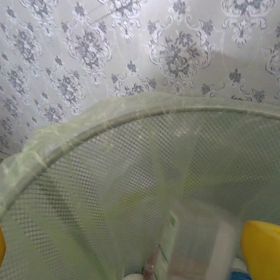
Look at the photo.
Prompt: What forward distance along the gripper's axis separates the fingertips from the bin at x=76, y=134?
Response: 0.115 m

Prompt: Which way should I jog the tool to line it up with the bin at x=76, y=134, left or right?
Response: left

